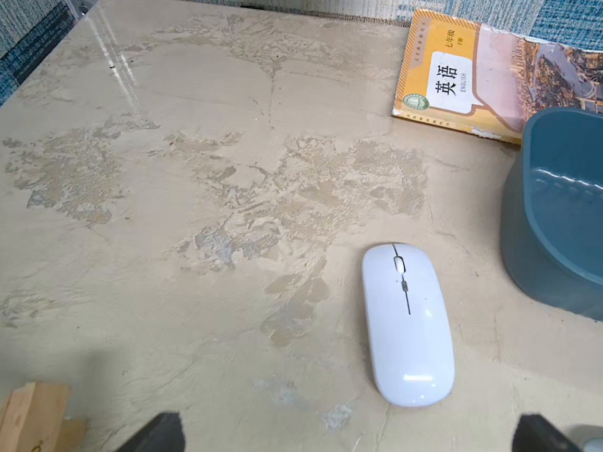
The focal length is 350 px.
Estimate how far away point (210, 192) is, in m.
0.304
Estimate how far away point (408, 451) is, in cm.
21.5
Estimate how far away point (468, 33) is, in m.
0.435
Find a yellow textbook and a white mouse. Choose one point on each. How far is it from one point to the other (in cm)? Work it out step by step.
Yellow textbook: at (481, 76), depth ≈ 40.1 cm
White mouse: at (405, 304), depth ≈ 23.6 cm
Difference across the image ≈ 24.0 cm
Depth difference = 40.1 − 23.6 = 16.5 cm
Total distance = √(difference across the image² + depth difference²) = √(24.0² + 16.5²) = 29.1 cm
